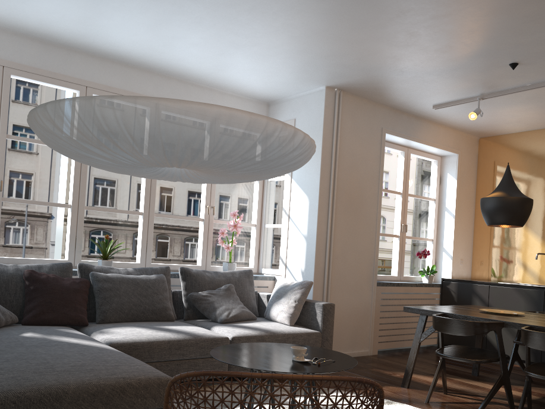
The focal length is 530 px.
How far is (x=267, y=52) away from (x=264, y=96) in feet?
4.17

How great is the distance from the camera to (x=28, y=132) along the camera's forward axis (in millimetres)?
54457

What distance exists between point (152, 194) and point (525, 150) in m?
4.61

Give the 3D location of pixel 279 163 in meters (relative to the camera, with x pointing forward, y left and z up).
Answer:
(2.61, -0.03, 0.20)

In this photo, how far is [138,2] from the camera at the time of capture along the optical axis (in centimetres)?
389

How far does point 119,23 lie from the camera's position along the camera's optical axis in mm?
4260

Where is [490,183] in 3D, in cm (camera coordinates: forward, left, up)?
(695, -287, 27)

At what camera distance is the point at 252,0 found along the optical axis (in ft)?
12.3

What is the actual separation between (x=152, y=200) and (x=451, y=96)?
3.22m

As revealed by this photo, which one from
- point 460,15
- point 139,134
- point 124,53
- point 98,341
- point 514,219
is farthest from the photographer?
point 124,53

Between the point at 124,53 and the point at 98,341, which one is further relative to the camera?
the point at 124,53

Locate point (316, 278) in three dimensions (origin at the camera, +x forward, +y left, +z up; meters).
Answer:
(5.28, -0.45, -0.75)

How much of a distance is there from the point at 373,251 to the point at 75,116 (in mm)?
4182

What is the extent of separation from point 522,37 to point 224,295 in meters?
3.18

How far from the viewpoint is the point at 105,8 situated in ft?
13.2

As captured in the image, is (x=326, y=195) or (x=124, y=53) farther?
(x=326, y=195)

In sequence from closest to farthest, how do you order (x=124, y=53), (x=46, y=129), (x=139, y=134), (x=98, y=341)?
(x=139, y=134)
(x=46, y=129)
(x=98, y=341)
(x=124, y=53)

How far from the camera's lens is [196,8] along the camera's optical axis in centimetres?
391

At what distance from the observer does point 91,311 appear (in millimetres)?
4094

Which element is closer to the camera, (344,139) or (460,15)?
(460,15)

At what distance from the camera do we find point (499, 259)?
6.71 m

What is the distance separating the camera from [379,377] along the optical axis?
464 cm

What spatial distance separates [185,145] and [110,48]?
2.96m
